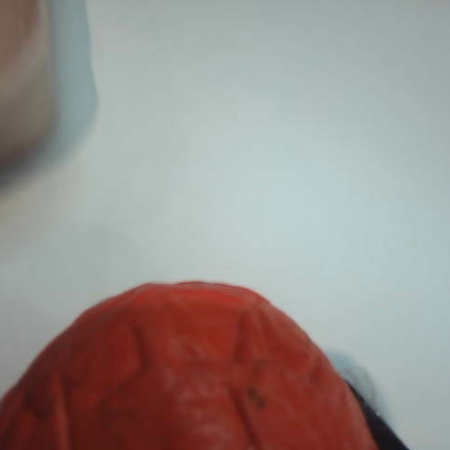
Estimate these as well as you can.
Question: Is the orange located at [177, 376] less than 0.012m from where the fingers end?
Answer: no

